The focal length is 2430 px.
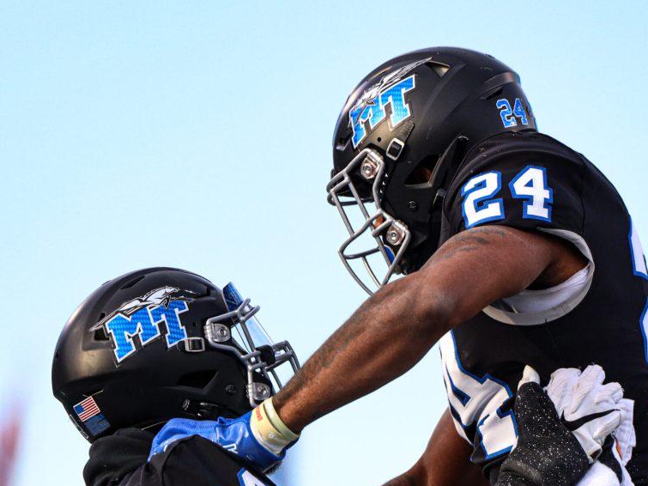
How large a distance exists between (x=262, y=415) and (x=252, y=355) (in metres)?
1.16

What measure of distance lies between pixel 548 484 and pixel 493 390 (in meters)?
0.95

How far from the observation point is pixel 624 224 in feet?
26.7

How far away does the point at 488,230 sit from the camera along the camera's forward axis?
23.8 feet

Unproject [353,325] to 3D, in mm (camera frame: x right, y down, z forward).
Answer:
(86, 245, 7186)

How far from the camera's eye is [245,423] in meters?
7.53

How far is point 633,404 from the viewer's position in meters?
7.65

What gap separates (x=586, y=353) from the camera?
7.67 m

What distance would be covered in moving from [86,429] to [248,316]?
2.45ft

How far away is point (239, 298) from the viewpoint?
8.98 meters

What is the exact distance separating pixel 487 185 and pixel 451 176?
124cm

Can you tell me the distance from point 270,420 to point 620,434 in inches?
42.3

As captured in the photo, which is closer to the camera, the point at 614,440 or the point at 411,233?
the point at 614,440

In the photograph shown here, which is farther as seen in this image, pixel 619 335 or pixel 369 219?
pixel 369 219

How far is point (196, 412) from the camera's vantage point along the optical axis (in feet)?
27.2

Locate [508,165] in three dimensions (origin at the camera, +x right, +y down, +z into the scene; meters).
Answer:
(0.58, -0.25, 7.68)

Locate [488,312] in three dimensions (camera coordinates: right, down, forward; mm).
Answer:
(539, 229, 7932)

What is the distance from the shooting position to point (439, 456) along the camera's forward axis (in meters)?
10.1

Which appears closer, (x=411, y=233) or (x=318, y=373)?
(x=318, y=373)

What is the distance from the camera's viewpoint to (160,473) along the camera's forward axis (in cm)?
717

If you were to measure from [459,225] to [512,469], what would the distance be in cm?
91
